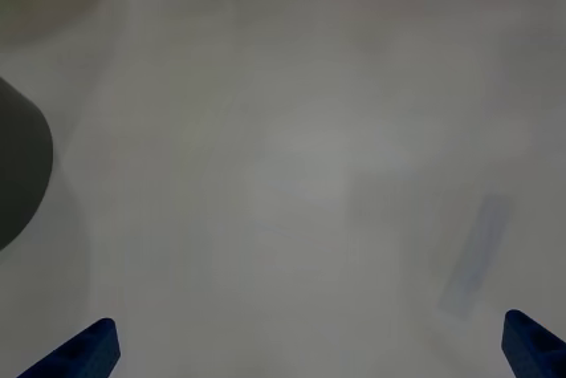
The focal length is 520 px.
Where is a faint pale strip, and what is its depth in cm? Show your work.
Pixel: (475, 252)
Opposite edges: (451, 314), (502, 197)
Span in pixels = √((502 − 451)² + (314 − 197)²) = 128 px
True span ≈ 8.2 cm
Depth = focal length × true span / span in pixels = 520 × 8.2 / 128 = 33.3 cm
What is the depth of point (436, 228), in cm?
34.1
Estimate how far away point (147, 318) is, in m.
0.363
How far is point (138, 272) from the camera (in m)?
0.377
